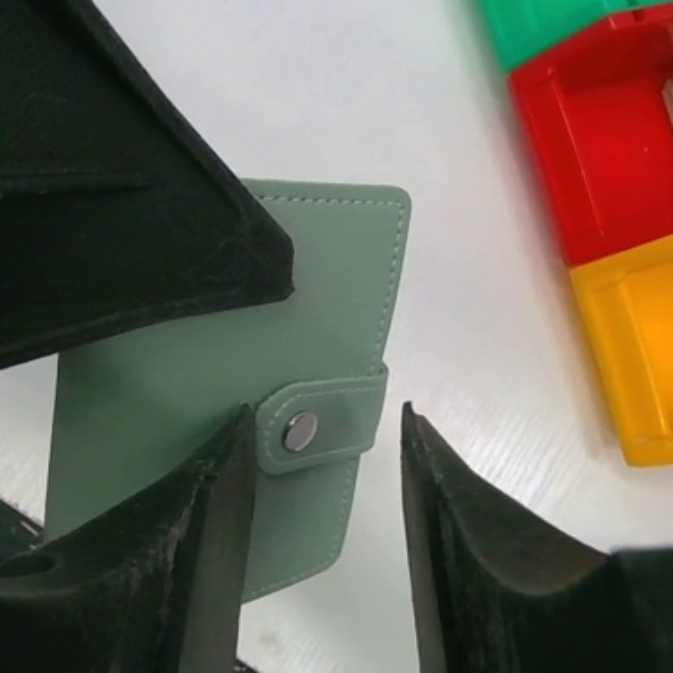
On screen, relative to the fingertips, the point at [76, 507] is lower.
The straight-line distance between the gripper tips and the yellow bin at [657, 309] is 35.1 centimeters.
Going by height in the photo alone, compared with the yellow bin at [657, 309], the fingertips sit lower.
